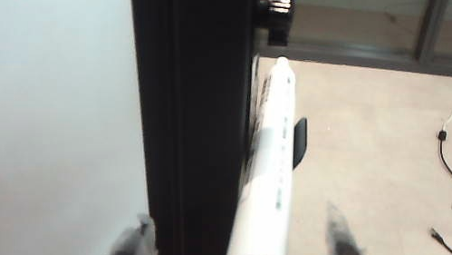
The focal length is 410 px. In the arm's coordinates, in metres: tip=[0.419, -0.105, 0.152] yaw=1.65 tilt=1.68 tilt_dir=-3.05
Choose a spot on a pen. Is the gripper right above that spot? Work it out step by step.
Pen: pixel (267, 171)
Spot straight below the gripper: (239, 245)
Gap right in the image ~ 0.005 m
Gap up in the image ~ 0.027 m
Image right, in the arm's axes = (cos(yaw), sin(yaw)) = (cos(1.65), sin(1.65)) = (-0.079, 0.997)
Image up, in the arm's axes = (-sin(yaw), cos(yaw)) = (-0.997, -0.079)
Move = gap right * image right + gap up * image up = 0.005 * (-0.079, 0.997) + 0.027 * (-0.997, -0.079) = (-0.027, 0.003) m
New position = tip + move = (0.419, -0.105) + (-0.027, 0.003) = (0.392, -0.102) m
Length of the move = sqrt((-0.027)**2 + 0.003**2) = 0.027 m
Lined up (within 0.02 m)? 0.027 >= 0.02, so no
